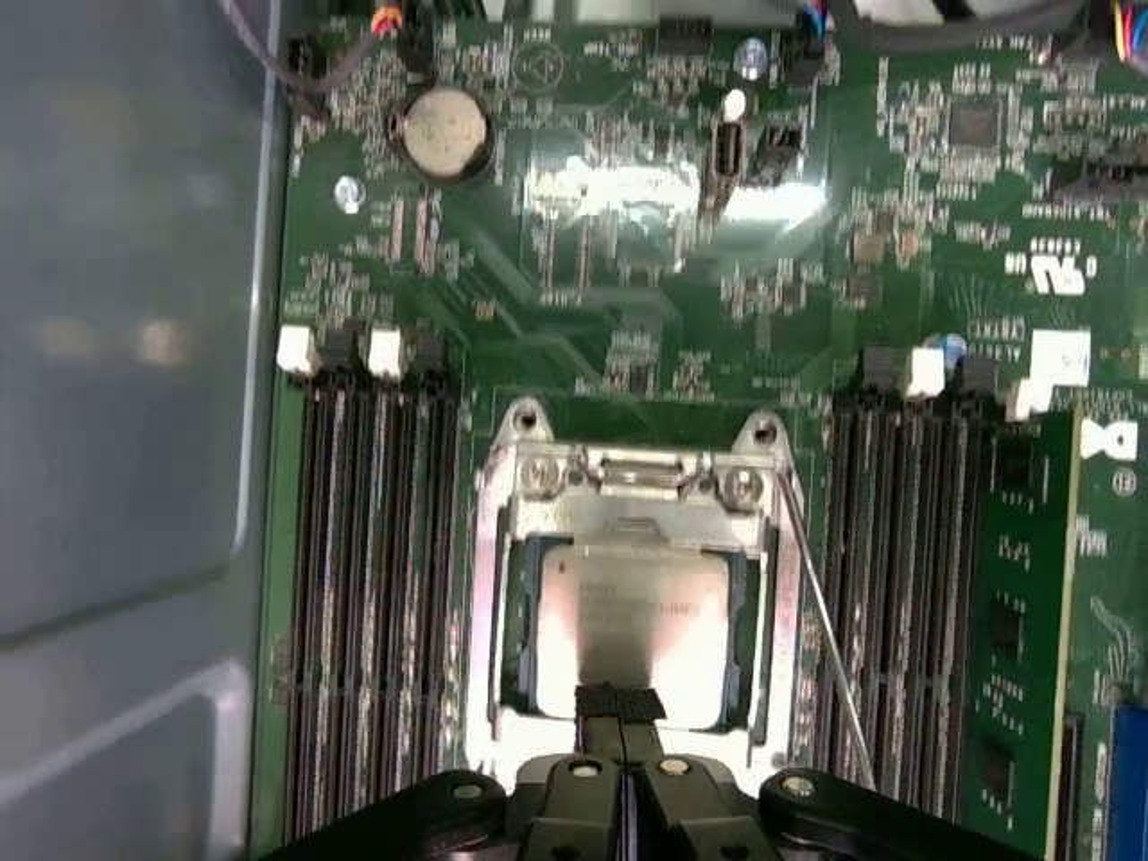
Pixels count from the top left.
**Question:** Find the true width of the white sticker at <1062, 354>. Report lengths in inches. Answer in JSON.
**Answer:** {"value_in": 0.5}

